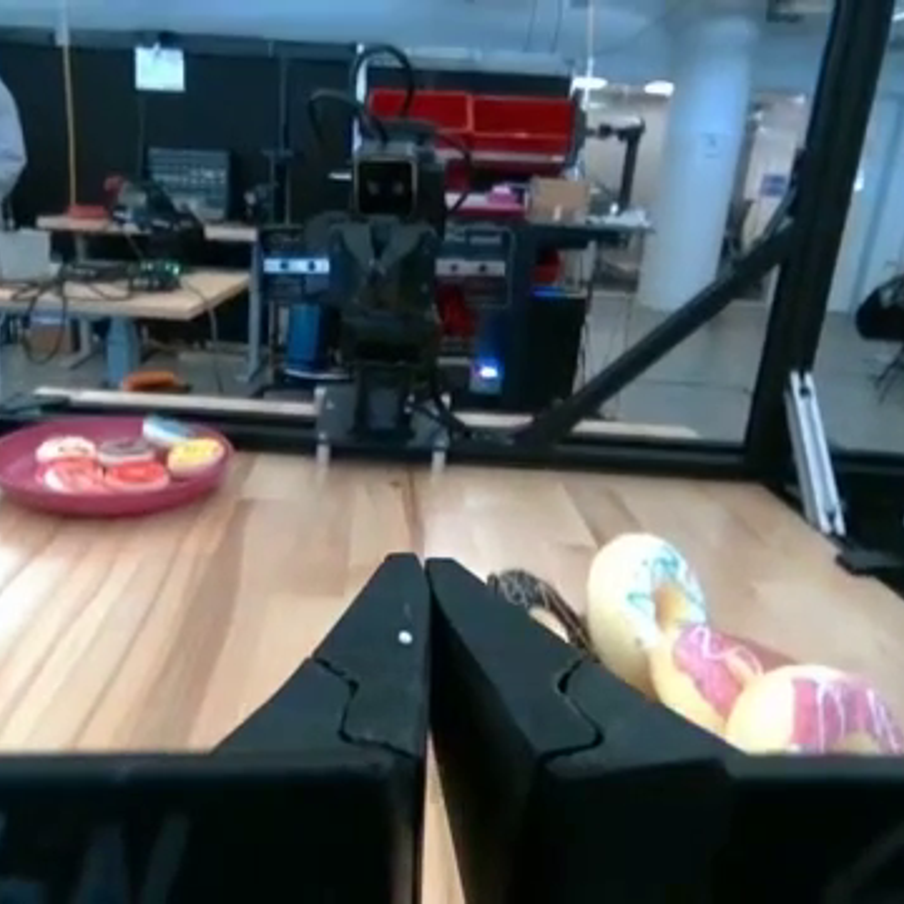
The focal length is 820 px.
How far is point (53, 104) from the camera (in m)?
4.05
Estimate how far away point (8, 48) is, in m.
4.00
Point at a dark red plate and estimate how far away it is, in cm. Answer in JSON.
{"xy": [11, 453], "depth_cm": 66.5}
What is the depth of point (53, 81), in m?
4.03
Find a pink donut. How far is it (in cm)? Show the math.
Location: (809, 711)
Edges: (734, 708), (890, 711)
Size in the image = √((890 - 734)² + (711 - 708)²) = 156 px
True size ≈ 5.7 cm
Distance from the camera = focal length · true size / size in the image = 820 · 5.7 / 156 = 30.0 cm
